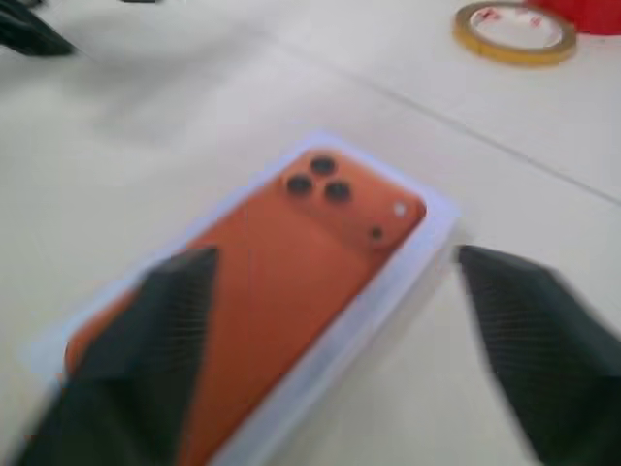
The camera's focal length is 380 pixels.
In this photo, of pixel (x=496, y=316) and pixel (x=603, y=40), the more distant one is pixel (x=603, y=40).
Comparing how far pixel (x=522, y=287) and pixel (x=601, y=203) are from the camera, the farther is pixel (x=601, y=203).
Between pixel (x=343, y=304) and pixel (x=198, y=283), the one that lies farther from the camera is pixel (x=343, y=304).
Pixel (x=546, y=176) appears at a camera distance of 26.3 cm.
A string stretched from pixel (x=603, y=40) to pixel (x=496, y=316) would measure 44.3 cm.
